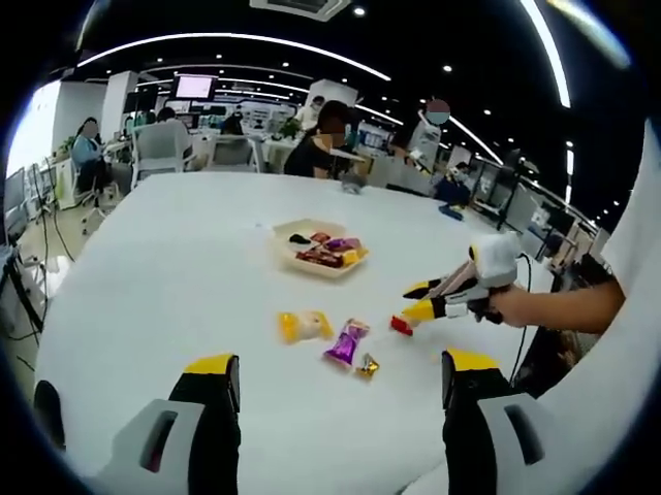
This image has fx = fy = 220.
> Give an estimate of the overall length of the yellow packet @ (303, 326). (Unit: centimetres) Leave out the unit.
7.6
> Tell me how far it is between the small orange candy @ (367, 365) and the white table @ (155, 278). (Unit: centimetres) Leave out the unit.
37.0
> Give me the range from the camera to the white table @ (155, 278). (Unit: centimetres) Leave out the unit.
28.2
